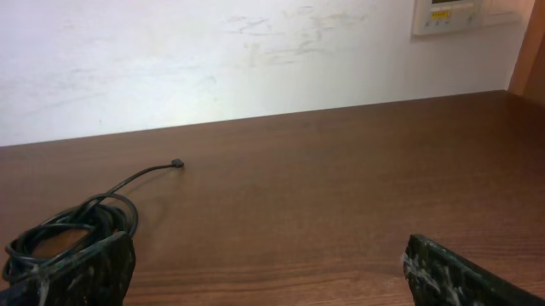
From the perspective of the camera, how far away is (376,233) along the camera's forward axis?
31.1cm

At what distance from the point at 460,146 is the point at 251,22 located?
1.410ft

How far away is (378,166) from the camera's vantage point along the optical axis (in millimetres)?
421

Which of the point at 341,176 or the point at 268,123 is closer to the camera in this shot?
the point at 341,176

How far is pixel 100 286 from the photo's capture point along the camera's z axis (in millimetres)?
78

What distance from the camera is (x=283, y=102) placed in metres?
0.616

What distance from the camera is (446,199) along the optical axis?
1.134 ft

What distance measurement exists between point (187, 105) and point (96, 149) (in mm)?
206

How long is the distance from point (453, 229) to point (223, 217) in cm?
26.9

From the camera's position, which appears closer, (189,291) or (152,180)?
(189,291)

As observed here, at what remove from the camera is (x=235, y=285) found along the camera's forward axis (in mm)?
273

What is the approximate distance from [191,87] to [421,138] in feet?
1.503

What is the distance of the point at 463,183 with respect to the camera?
36.9cm

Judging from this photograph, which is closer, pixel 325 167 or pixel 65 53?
pixel 325 167

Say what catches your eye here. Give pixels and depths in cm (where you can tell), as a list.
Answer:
- cables (72, 231)
- wall panel (447, 16): 53.5 cm

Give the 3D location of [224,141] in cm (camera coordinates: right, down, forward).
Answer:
(-9.0, -2.0, 54.2)

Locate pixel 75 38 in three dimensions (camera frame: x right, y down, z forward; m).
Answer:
(-0.376, -0.219, 0.528)

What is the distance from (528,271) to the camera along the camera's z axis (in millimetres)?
255
